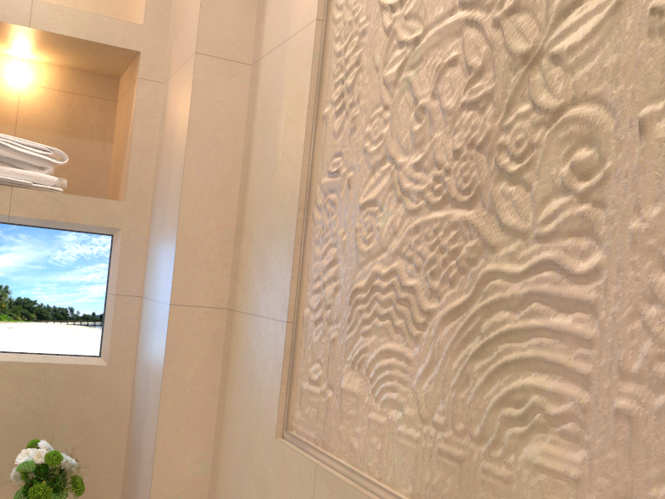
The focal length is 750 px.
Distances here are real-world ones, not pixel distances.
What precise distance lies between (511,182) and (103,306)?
60.3 inches

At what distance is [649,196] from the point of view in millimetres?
769

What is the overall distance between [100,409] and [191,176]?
77cm

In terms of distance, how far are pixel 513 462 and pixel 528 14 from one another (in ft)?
1.89

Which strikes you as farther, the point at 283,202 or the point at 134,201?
the point at 134,201

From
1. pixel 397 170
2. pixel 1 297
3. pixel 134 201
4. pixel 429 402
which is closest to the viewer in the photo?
pixel 429 402

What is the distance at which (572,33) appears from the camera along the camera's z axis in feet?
2.97

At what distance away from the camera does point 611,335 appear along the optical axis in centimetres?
79

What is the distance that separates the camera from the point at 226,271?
1948mm

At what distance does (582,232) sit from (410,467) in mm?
467

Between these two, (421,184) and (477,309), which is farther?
(421,184)

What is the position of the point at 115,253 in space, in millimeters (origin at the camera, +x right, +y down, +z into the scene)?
(-633, 11, 2200)

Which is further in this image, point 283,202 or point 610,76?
point 283,202

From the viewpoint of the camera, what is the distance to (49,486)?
5.95ft

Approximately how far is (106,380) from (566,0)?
172cm

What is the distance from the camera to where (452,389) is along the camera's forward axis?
104 cm

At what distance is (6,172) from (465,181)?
1.49 m

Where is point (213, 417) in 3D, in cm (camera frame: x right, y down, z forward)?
(-31, 43, 193)

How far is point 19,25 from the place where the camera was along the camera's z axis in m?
2.10

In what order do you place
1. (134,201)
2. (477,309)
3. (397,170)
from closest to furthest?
1. (477,309)
2. (397,170)
3. (134,201)

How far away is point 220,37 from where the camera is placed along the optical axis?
6.39 feet

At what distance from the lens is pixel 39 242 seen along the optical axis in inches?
83.7

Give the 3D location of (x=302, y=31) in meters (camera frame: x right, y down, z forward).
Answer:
(-0.07, -0.48, 1.66)
